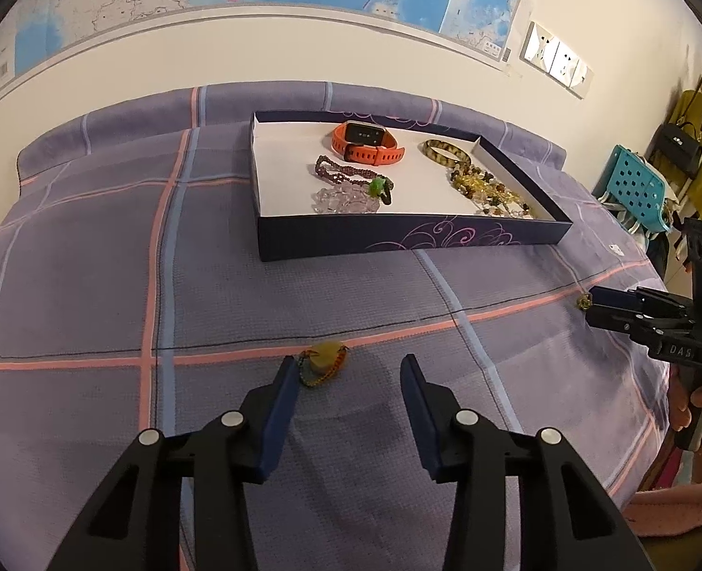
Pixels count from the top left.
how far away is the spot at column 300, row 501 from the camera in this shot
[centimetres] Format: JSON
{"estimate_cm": 9.0}
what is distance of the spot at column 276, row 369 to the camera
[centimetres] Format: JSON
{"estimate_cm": 12.5}
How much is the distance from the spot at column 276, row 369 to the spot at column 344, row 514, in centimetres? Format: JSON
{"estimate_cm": 7.1}
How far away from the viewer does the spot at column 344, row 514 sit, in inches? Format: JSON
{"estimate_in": 3.5}
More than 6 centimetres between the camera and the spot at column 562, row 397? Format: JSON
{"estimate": true}
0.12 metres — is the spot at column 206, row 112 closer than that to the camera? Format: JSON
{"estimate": false}
